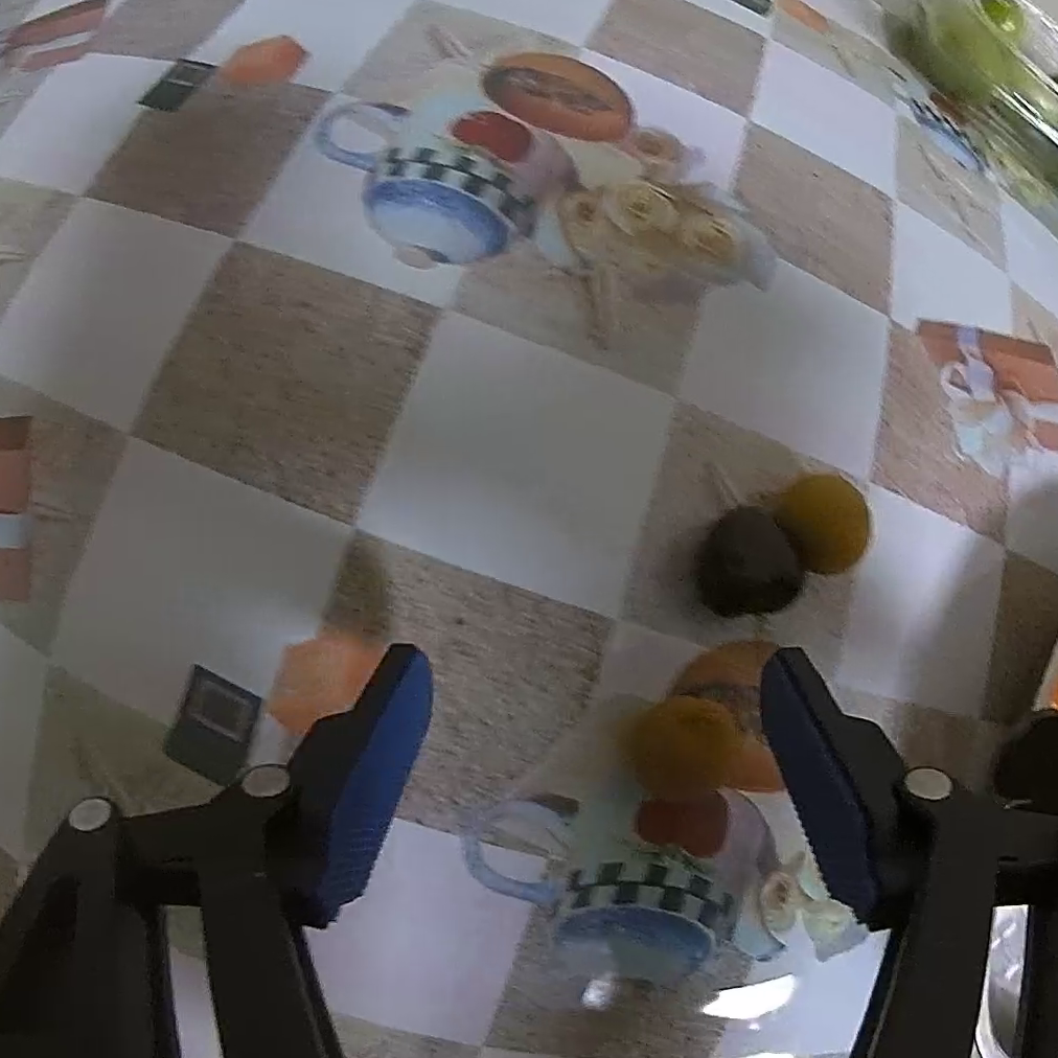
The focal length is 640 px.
Find the true width of the dark fruit at 750,568. Tell me briefly. For the dark fruit at 750,568, the width is 0.025m.
From this vantage point, how far off is the dark fruit at 750,568? Tell me briefly. Seen from the camera, the dark fruit at 750,568 lies at a depth of 0.143m.
